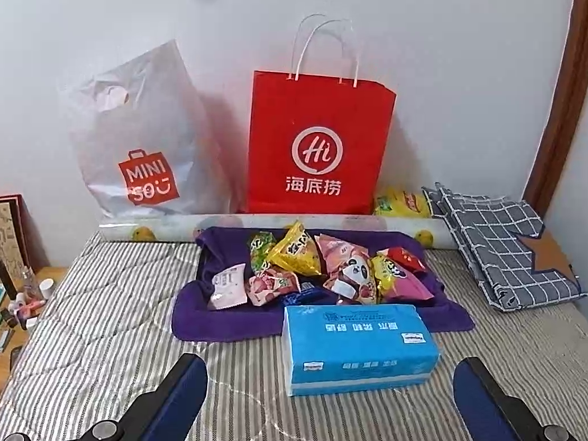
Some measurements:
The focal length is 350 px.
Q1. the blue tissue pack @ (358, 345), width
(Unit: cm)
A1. Approx. 9.5 cm

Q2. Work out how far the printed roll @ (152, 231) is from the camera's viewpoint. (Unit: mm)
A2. Approx. 522 mm

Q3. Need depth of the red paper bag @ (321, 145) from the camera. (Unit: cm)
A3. Approx. 56.0 cm

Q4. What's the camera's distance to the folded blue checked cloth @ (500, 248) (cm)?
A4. Approx. 61.3 cm

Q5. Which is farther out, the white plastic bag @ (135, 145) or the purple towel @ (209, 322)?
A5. The white plastic bag

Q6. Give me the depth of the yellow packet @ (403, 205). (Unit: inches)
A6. Approx. 27.6 in

